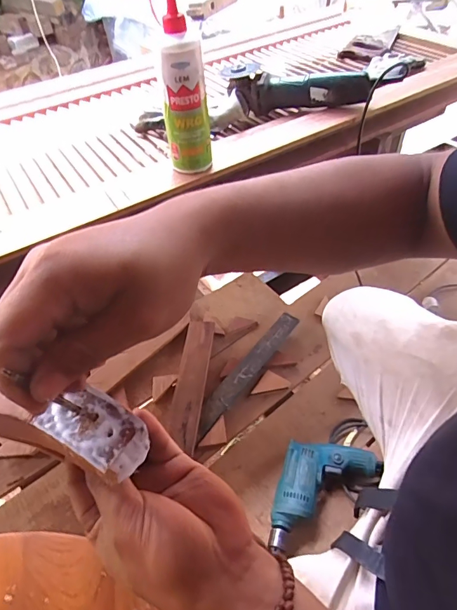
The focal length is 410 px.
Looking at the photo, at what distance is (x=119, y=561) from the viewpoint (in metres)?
0.229

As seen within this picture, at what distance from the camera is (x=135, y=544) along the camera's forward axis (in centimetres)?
22.7

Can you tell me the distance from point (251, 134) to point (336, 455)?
2.051ft

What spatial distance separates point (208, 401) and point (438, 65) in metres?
0.867

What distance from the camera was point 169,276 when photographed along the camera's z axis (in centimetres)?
20.8

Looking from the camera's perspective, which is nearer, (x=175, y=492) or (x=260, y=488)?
(x=175, y=492)

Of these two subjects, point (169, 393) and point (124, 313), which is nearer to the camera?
point (124, 313)

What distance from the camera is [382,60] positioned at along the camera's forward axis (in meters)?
0.850

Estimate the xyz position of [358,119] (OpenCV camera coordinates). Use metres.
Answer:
(0.235, -0.335, 0.735)

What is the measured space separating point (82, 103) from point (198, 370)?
2.207 ft

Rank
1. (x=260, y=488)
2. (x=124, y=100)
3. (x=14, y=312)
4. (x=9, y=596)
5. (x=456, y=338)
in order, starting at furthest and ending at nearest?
(x=124, y=100)
(x=260, y=488)
(x=456, y=338)
(x=9, y=596)
(x=14, y=312)

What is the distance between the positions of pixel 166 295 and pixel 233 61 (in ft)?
3.556

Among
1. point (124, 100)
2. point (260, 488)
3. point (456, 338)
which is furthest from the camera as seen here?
point (124, 100)

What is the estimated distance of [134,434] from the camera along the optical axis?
220 mm

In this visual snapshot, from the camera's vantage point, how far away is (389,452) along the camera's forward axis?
1.816ft

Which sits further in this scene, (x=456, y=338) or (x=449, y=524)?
(x=456, y=338)

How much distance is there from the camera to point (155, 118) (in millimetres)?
791

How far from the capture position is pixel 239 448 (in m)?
0.858

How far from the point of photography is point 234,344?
1.044 metres

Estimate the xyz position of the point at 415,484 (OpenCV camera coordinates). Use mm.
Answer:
(171, 164, 379)

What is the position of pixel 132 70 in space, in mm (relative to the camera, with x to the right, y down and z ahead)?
(-237, -579, 1007)

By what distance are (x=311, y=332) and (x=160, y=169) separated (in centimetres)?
56.7

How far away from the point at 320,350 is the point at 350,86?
0.584m
